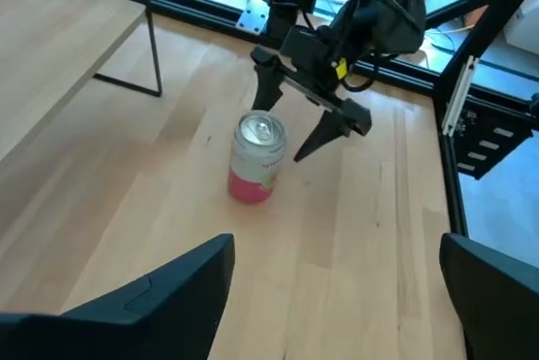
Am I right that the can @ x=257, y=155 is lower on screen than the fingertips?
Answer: no
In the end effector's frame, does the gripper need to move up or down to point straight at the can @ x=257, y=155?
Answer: down
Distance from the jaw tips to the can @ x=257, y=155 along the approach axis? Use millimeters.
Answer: ~279mm
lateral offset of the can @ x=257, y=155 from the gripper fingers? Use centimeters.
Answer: 6.4cm to the left
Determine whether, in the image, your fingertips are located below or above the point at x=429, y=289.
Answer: above
